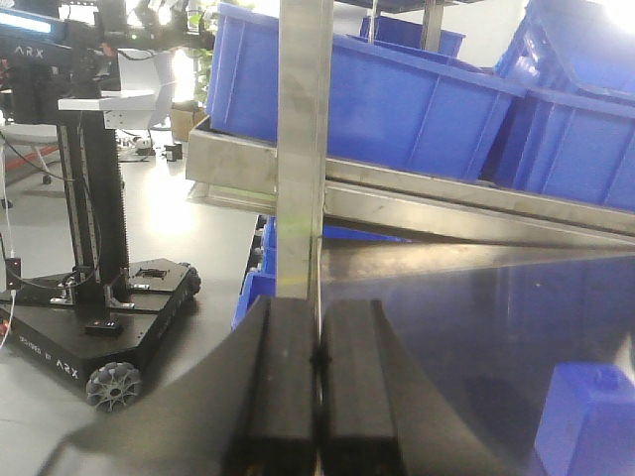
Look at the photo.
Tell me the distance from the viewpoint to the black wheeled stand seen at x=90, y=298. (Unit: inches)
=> ~62.6 in
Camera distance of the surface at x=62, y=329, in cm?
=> ~149.9 cm
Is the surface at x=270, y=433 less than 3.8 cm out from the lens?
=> no
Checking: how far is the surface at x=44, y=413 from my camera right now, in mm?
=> ~1362 mm
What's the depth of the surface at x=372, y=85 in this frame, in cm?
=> ~70.5 cm
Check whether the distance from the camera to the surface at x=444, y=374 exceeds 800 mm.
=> no
